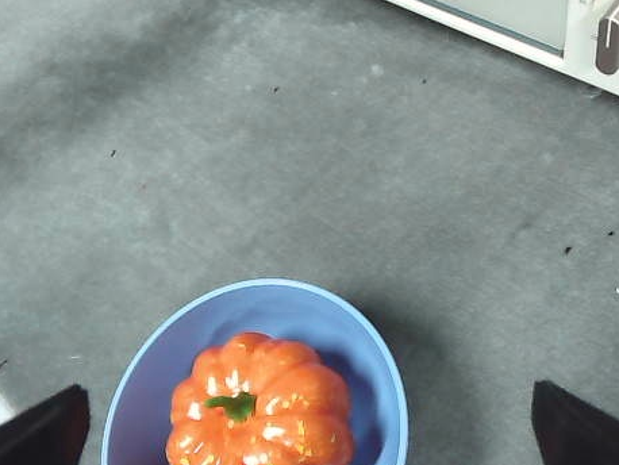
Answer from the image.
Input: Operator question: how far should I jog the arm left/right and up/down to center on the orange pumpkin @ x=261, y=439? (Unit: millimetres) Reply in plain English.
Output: That's 20 mm left and 87 mm down.
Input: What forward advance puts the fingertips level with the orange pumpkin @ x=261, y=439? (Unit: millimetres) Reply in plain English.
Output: Something like 100 mm.
